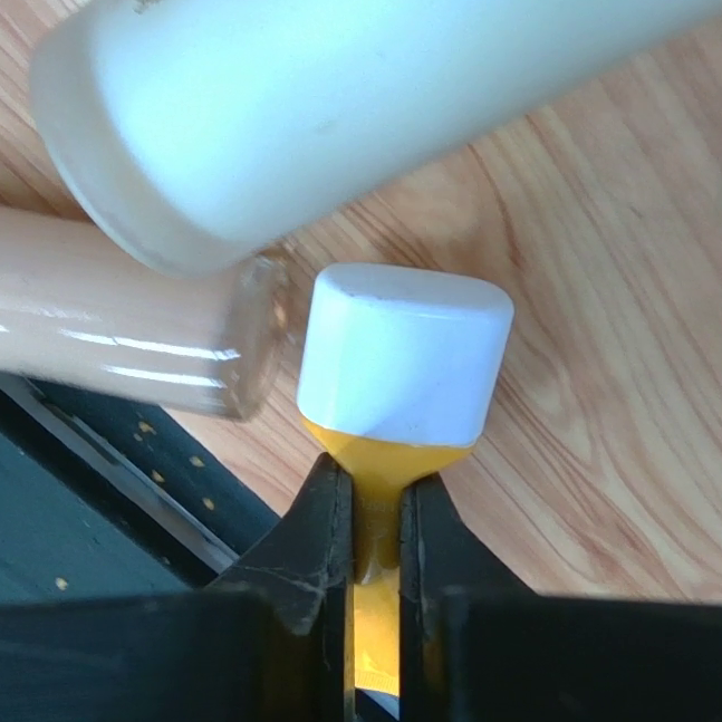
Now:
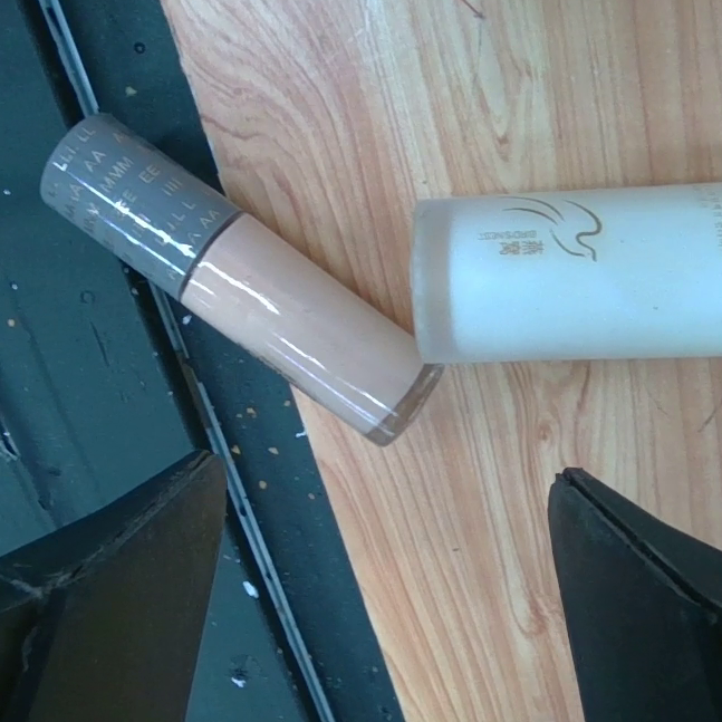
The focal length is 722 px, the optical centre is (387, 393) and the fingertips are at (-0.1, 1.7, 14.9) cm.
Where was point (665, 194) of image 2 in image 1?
out of view
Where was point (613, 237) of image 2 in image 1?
out of view
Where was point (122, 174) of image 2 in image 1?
out of view
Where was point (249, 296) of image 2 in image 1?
out of view
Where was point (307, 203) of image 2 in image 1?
[7, 141]
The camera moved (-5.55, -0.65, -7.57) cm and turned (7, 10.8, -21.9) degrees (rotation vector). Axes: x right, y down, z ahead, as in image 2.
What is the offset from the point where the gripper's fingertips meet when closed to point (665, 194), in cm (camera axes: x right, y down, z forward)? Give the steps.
Same point in image 1: out of view, so can't triangulate
Depth ≈ 16.5 cm
Right of the camera = (x - centre x) · depth / focal length = (665 - 387) · 16.5 / 722 = 6.4 cm
Down from the camera = (y - centre y) · depth / focal length = (194 - 393) · 16.5 / 722 = -4.5 cm
From the fingertips = (right, down, depth) - fingertips = (6.4, -4.5, 16.5) - (-0.1, 1.7, 14.9) = (6.5, -6.2, 1.6) cm
Between the fingers? no
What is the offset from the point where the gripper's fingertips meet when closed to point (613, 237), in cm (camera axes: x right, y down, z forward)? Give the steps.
Same point in image 1: out of view, so can't triangulate
Depth ≈ 16.4 cm
Right of the camera = (x - centre x) · depth / focal length = (613 - 387) · 16.4 / 722 = 5.1 cm
Down from the camera = (y - centre y) · depth / focal length = (237 - 393) · 16.4 / 722 = -3.5 cm
From the fingertips = (right, down, depth) - fingertips = (5.1, -3.5, 16.4) - (-0.1, 1.7, 14.9) = (5.2, -5.2, 1.5) cm
Between the fingers? no
